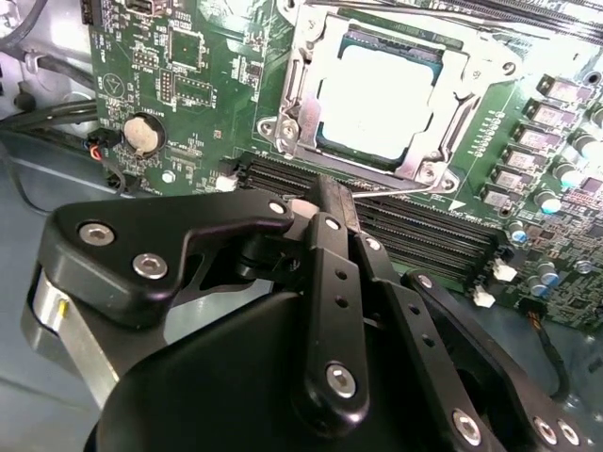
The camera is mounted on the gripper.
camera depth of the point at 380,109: 165 millimeters
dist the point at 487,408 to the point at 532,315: 140 millimeters
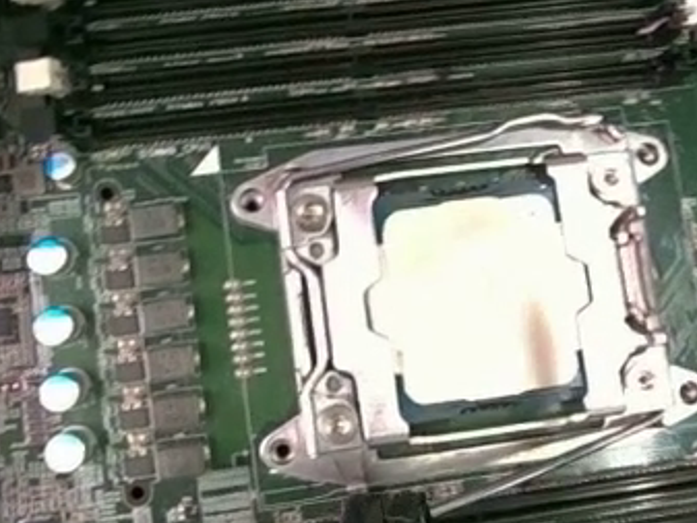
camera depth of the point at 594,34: 194 millimeters
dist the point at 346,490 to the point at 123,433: 51 millimeters
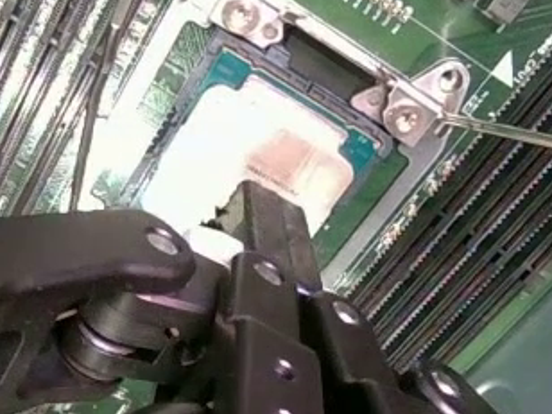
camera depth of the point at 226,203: 169 millimeters
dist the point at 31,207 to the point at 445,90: 111 millimeters
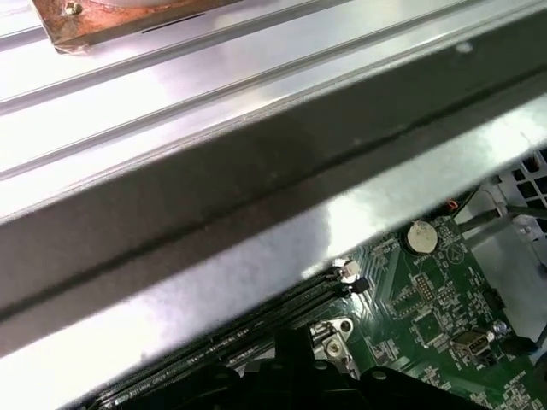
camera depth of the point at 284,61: 240 millimeters
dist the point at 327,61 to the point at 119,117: 150 millimeters
